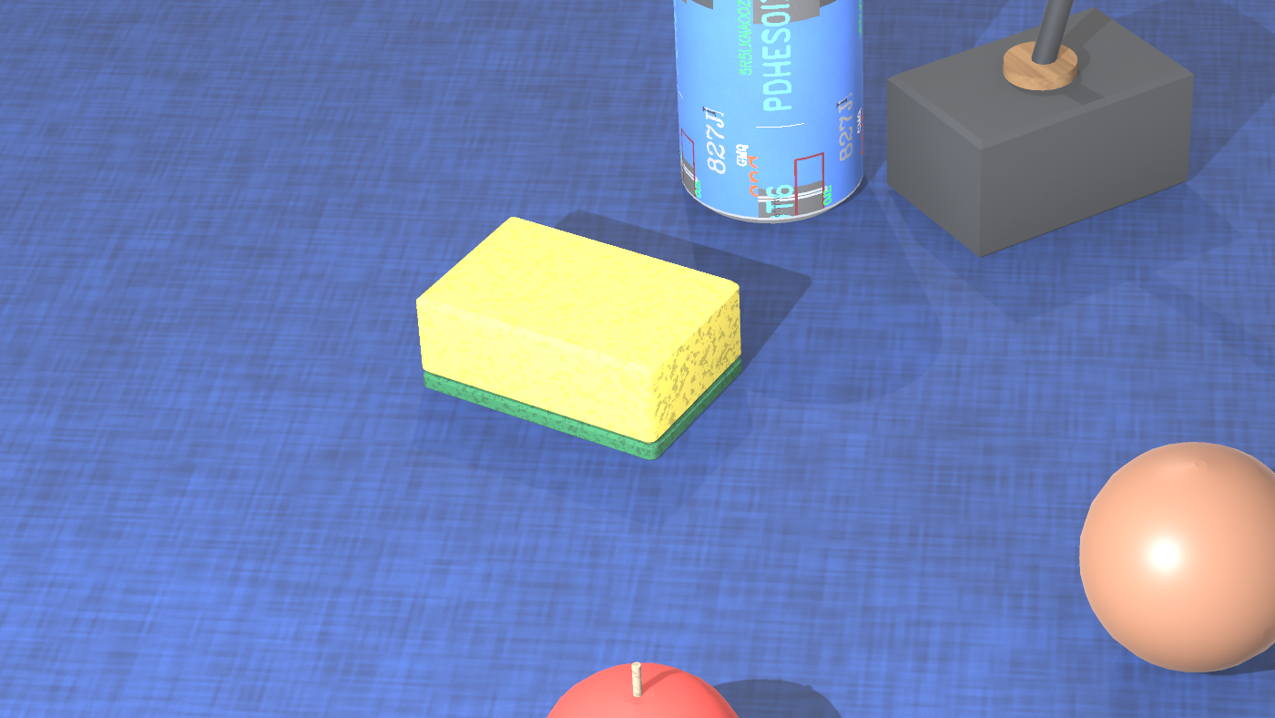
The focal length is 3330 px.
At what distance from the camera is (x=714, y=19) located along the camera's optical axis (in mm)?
1139

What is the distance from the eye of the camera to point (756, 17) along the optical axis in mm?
1133

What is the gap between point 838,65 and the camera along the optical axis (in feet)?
3.79

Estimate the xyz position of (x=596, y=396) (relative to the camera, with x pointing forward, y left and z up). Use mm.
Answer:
(1068, 13, -12)

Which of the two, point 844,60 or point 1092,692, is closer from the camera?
point 1092,692

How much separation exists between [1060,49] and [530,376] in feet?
0.77

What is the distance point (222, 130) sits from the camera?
1255 millimetres

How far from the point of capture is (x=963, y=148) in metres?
1.14

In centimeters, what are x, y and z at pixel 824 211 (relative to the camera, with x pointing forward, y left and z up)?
(118.8, -6.7, 5.2)

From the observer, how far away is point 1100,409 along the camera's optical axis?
108.4 centimetres

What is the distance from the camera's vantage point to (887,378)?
3.620 ft

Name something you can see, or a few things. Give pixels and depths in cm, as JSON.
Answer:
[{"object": "ball", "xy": [1185, 557], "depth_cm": 93.4}]

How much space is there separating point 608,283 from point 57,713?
0.23 meters

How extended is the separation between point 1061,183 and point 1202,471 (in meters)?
0.23

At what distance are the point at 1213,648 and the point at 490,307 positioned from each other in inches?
10.70

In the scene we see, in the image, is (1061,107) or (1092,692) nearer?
(1092,692)

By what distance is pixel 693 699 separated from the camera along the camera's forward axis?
0.90 metres
